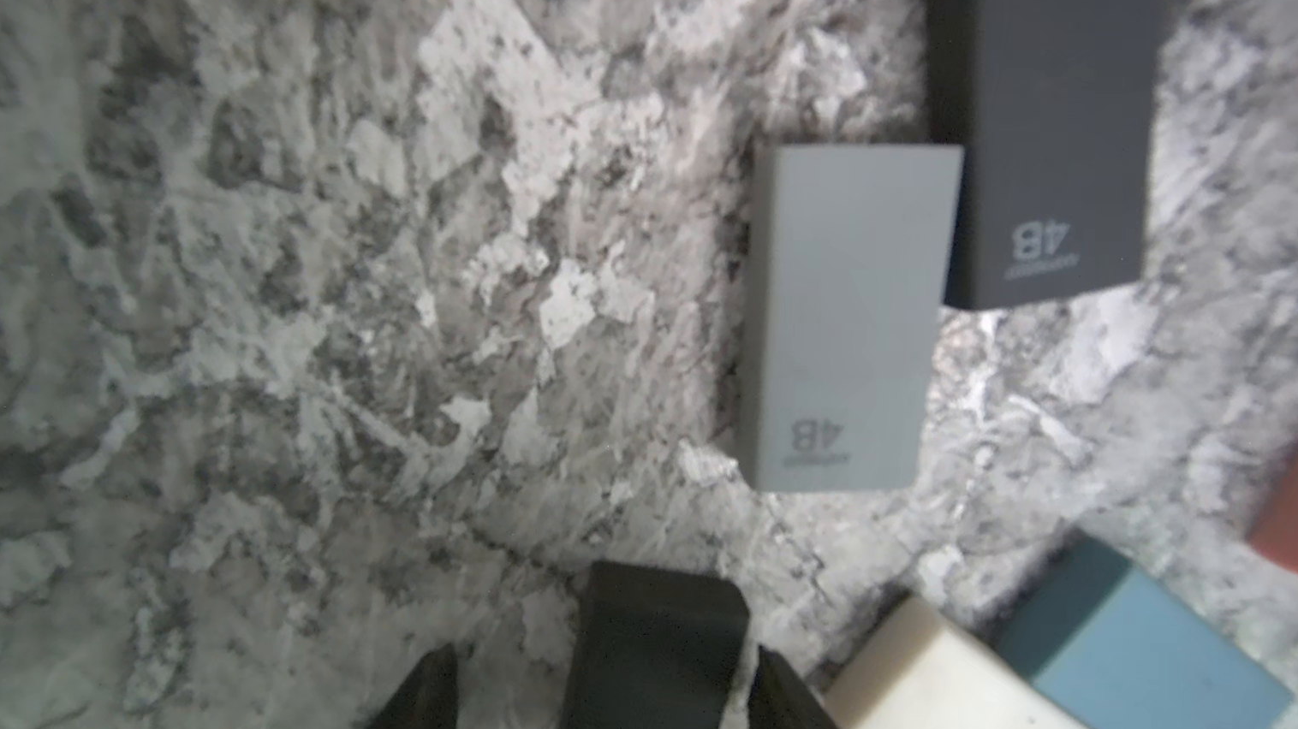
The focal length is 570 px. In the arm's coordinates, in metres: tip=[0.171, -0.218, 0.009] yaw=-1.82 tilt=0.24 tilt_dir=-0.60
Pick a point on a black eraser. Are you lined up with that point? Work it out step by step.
Black eraser: at (663, 624)
Where the gripper would land: (593, 679)
Error right in the image: about 0.009 m
Error up in the image: about 0.016 m
Image right, in the arm's axes = (cos(yaw), sin(yaw)) = (cos(-1.82), sin(-1.82)) = (-0.247, -0.969)
Image up, in the arm's axes = (-sin(yaw), cos(yaw)) = (0.969, -0.247)
Move = error right * image right + error up * image up = 0.009 * (-0.247, -0.969) + 0.016 * (0.969, -0.247) = (0.013, -0.013) m
Goal = tip + move = (0.171, -0.218) + (0.013, -0.013) = (0.184, -0.231) m
Distance to move = sqrt(0.013^2 + (-0.013)^2) = 0.018 m
Lined up (within 0.02 m)? 0.018 < 0.02, so yes
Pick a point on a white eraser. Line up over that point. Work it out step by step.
White eraser: at (931, 705)
Where the gripper would land: (593, 679)
Error right in the image: about 0.053 m
Error up in the image: about -0.002 m
Image right, in the arm's axes = (cos(yaw), sin(yaw)) = (cos(-1.82), sin(-1.82)) = (-0.247, -0.969)
Image up, in the arm's axes = (-sin(yaw), cos(yaw)) = (0.969, -0.247)
Move = error right * image right + error up * image up = 0.053 * (-0.247, -0.969) + (-0.002) * (0.969, -0.247) = (-0.015, -0.051) m
Goal = tip + move = (0.171, -0.218) + (-0.015, -0.051) = (0.156, -0.269) m
Distance to move = sqrt((-0.015)^2 + (-0.051)^2) = 0.053 m
Lined up before the move (within 0.02 m)? 0.053 >= 0.02, so no
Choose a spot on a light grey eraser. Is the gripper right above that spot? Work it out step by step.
Light grey eraser: at (851, 206)
Where the gripper would land: (593, 679)
Error right in the image: about 0.032 m
Error up in the image: about 0.071 m
Image right, in the arm's axes = (cos(yaw), sin(yaw)) = (cos(-1.82), sin(-1.82)) = (-0.247, -0.969)
Image up, in the arm's axes = (-sin(yaw), cos(yaw)) = (0.969, -0.247)
Move = error right * image right + error up * image up = 0.032 * (-0.247, -0.969) + 0.071 * (0.969, -0.247) = (0.061, -0.049) m
Goal = tip + move = (0.171, -0.218) + (0.061, -0.049) = (0.232, -0.267) m
Distance to move = sqrt(0.061^2 + (-0.049)^2) = 0.078 m
Lined up (within 0.02 m)? 0.078 >= 0.02, so no
